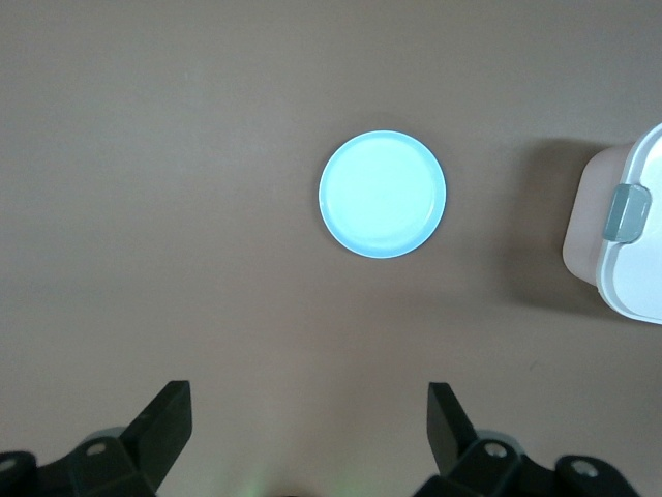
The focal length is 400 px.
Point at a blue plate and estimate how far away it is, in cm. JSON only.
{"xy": [383, 195], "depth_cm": 60.1}
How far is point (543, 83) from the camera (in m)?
0.58
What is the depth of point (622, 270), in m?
0.46
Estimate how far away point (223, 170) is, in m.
0.61
